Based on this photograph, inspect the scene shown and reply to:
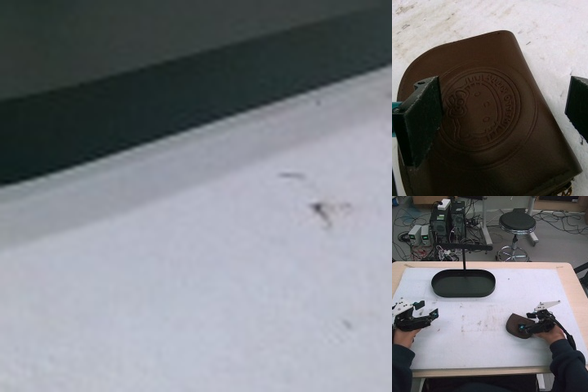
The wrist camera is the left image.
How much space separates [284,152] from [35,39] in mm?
102

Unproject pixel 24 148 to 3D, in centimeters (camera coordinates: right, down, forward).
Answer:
(-4.9, -1.3, 23.1)

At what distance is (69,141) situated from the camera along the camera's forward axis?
0.24 metres

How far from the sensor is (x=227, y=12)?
33.1 centimetres

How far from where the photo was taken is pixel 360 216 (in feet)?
0.81

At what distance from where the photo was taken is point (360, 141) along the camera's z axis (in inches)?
10.84

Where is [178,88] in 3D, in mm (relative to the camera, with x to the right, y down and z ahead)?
(-5, -33, 252)

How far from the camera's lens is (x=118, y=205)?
0.777 feet

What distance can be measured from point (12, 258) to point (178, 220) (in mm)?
48

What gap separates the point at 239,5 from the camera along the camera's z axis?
1.101 feet

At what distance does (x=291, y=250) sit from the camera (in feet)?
0.76

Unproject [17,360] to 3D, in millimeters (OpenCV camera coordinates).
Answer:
(-42, 38, 192)

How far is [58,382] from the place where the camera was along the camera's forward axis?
0.19 metres

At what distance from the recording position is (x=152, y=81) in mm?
243

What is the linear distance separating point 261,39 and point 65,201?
0.269 ft

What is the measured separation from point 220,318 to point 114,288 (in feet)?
0.09
